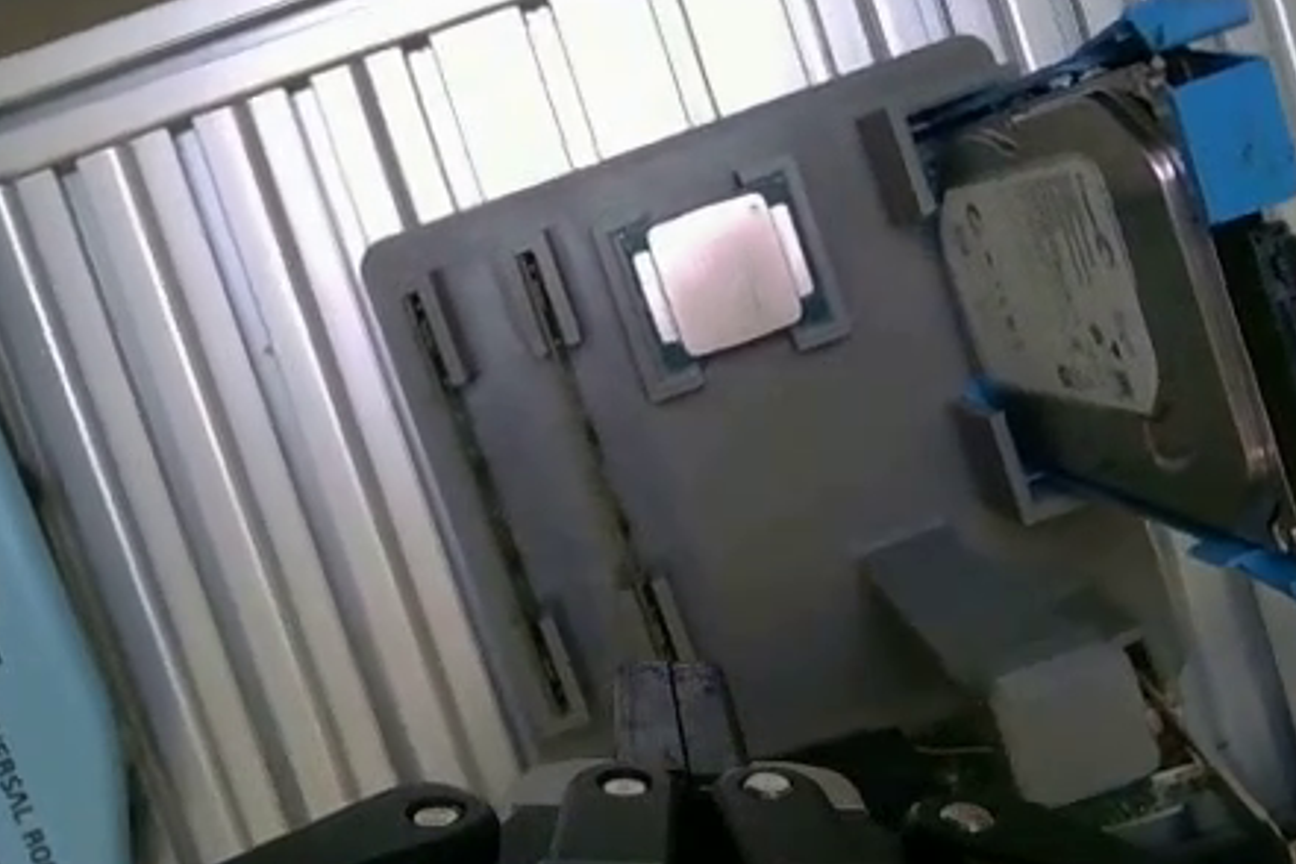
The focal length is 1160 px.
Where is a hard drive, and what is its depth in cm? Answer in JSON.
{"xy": [1147, 345], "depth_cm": 24.3}
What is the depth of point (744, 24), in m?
0.365
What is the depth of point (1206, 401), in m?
0.227
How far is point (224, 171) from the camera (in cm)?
37.1
